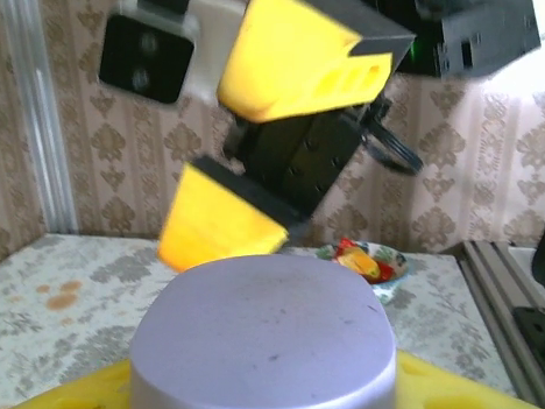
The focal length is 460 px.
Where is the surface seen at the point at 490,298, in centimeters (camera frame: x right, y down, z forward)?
(27.8, 12.0, 58.1)

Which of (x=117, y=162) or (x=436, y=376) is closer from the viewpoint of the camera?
(x=436, y=376)

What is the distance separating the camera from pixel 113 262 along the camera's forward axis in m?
0.703

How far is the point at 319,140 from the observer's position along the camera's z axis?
20.2cm

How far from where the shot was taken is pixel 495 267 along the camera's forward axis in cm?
65.5

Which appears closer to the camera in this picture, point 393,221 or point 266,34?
point 266,34

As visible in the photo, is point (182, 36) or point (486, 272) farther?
point (486, 272)

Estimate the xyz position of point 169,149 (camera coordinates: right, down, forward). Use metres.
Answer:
(-0.180, -0.095, 0.788)

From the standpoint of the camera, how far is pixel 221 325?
0.064 metres

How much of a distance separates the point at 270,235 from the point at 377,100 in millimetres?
75

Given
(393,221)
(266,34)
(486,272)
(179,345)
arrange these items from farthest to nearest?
(393,221)
(486,272)
(266,34)
(179,345)

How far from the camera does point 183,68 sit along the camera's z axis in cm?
21.3

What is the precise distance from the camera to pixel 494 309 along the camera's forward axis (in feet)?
1.842

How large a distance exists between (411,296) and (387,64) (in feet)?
1.610

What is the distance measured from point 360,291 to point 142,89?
0.177 meters

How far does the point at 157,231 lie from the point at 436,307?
510mm

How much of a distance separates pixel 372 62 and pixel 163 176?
70.3 centimetres

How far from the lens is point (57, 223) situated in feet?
2.790

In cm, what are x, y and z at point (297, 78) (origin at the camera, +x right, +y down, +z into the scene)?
(0.7, -3.4, 12.4)

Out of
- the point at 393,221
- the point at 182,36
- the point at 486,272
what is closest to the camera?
the point at 182,36

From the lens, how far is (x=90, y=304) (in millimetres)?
586

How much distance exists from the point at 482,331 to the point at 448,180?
10.87 inches

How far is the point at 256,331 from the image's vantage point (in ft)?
0.203
